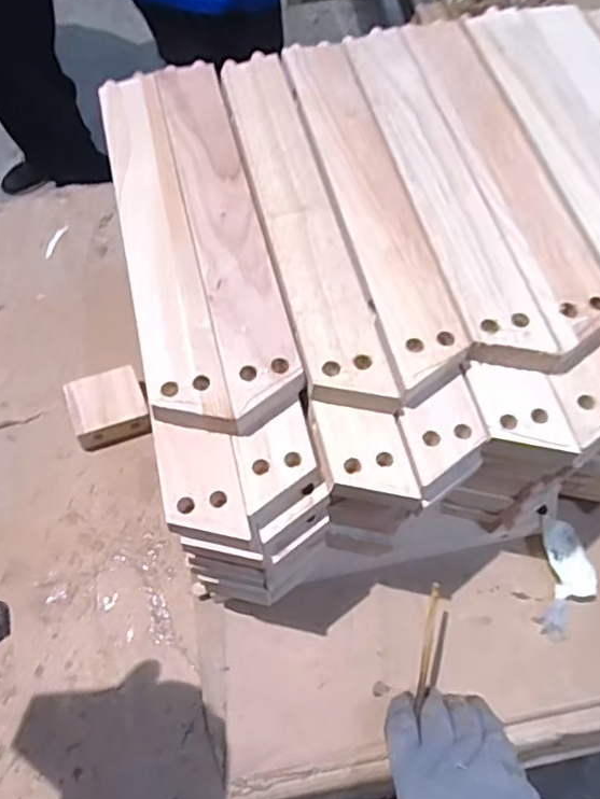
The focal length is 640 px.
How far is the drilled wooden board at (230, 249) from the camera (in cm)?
41.1
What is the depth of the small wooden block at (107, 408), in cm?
55.5
